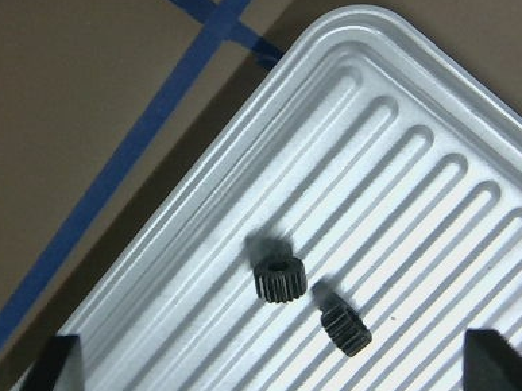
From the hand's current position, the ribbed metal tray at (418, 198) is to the right.
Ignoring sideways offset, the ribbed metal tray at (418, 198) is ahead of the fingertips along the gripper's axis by eleven centimetres.
